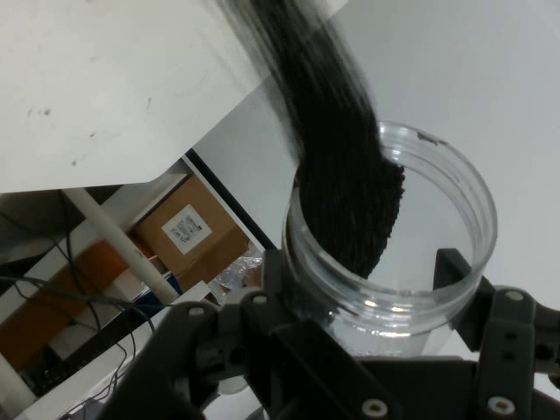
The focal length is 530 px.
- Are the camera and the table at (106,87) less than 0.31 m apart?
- No
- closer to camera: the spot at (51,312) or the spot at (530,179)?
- Closer: the spot at (530,179)
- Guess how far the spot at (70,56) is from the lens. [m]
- Close to 0.395 m.
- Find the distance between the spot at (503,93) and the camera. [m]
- 1.034 m.
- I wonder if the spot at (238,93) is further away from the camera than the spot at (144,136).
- Yes
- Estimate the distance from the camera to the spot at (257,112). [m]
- I'd estimate 1.193 m.
